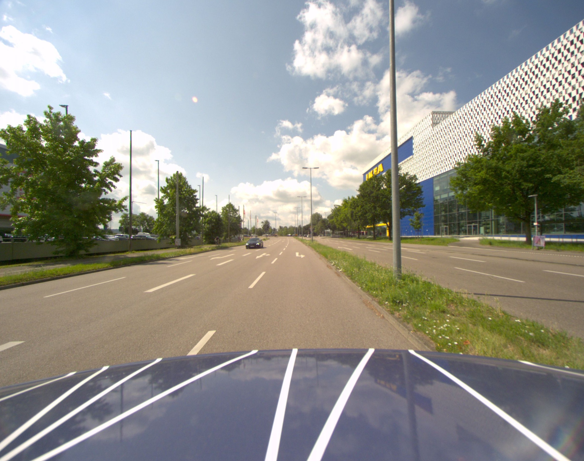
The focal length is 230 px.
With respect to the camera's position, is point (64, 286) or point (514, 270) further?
point (514, 270)

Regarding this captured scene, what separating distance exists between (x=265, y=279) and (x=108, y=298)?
4.78 m

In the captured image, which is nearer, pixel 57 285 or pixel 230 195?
pixel 57 285

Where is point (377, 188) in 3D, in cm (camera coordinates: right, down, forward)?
(1719, -847, 4550)

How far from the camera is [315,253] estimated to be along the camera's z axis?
19240 millimetres

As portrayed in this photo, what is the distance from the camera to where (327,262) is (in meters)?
11.7

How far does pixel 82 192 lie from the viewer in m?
16.8

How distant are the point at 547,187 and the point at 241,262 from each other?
89.3 feet

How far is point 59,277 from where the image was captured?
9627 mm

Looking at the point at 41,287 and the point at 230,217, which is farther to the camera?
the point at 230,217

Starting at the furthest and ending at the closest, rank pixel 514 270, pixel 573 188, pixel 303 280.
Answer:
pixel 573 188 > pixel 514 270 > pixel 303 280

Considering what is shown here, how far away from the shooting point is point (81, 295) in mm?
7015

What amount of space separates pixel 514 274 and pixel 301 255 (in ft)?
40.5

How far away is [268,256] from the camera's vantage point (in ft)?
58.5

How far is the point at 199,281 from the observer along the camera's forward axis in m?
8.61

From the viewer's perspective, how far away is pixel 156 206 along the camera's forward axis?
97.0 ft

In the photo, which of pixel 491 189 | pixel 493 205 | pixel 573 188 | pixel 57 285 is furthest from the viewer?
pixel 493 205

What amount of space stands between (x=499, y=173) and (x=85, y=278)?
32559 millimetres

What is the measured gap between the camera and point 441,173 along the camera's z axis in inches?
2156

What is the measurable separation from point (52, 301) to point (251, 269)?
688 cm

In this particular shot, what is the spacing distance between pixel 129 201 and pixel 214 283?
59.7 ft

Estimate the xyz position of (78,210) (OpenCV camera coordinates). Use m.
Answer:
(-13.95, -1.27, 15.04)

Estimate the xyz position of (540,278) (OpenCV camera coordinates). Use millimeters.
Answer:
(9237, 1791, 8219)
